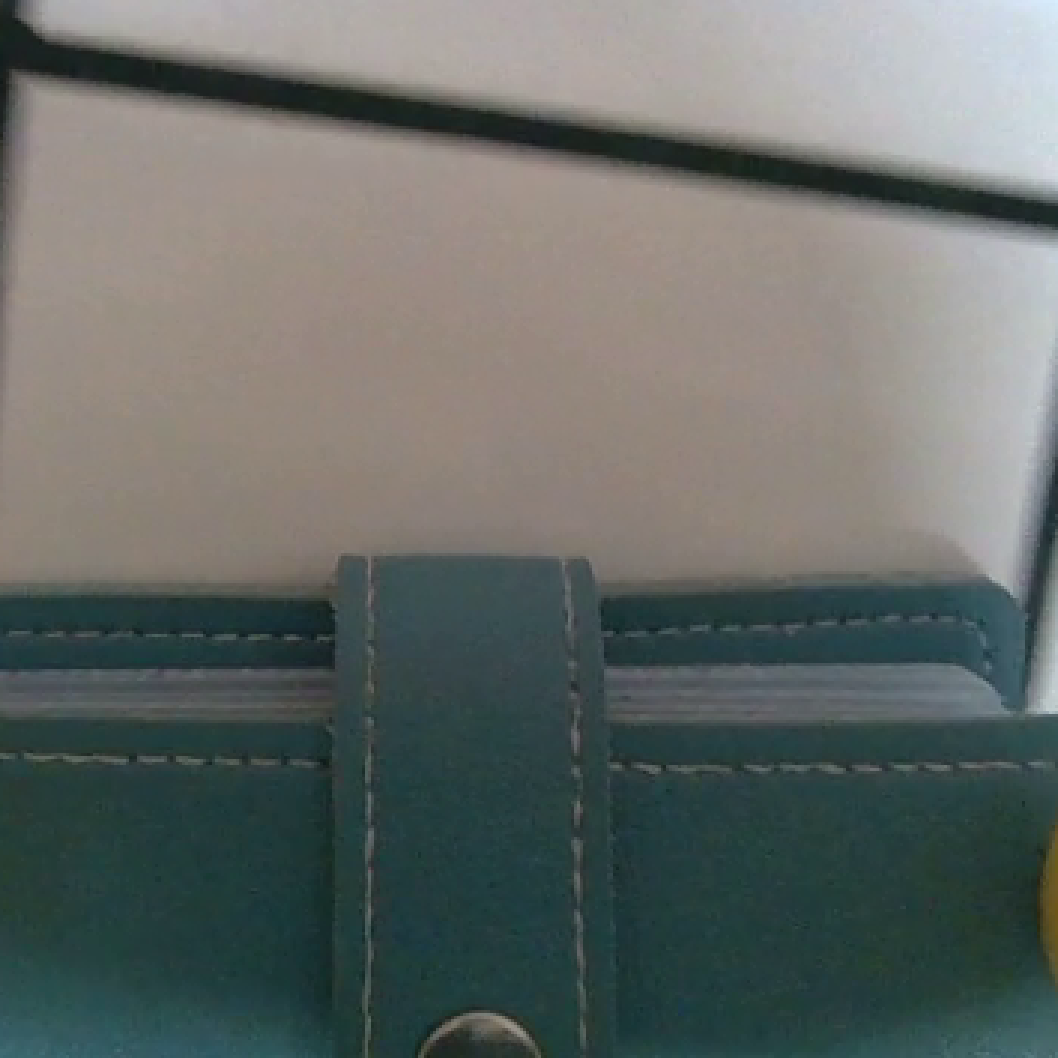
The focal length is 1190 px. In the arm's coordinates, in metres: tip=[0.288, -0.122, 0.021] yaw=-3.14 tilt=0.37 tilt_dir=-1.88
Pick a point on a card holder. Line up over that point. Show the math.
Card holder: at (464, 901)
Where the gripper would land: (475, 856)
Gap right in the picture ≈ -0.003 m
Gap up in the picture ≈ 0.004 m
Picture right, in the arm's axes = (cos(yaw), sin(yaw)) = (cos(-3.14), sin(-3.14)) = (-1.000, -0.002)
Picture up, in the arm's axes = (-sin(yaw), cos(yaw)) = (0.002, -1.000)
Move = gap right * picture right + gap up * picture up = -0.003 * (-1.000, -0.002) + 0.004 * (0.002, -1.000) = (0.003, -0.004) m
Goal = tip + move = (0.288, -0.122) + (0.003, -0.004) = (0.291, -0.126) m
Distance to move = sqrt(0.003^2 + (-0.004)^2) = 0.005 m
Lined up before the move (within 0.02 m)? 0.005 < 0.02, so yes
